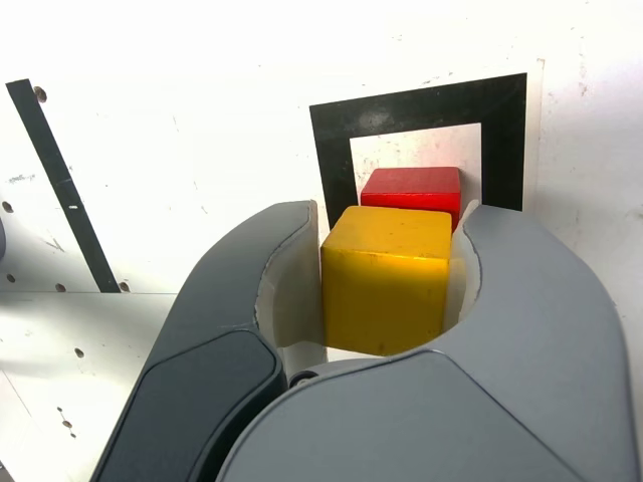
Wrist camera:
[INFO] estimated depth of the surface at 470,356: 2.5 in
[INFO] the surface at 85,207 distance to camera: 10.4 in
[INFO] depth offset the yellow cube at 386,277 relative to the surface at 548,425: 2.7 in
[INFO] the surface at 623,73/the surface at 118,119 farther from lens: The surface at 118,119
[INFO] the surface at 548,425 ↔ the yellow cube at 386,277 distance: 2.8 in
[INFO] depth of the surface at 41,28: 8.5 in
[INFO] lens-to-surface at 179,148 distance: 8.8 in
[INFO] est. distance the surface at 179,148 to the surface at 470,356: 8.0 in
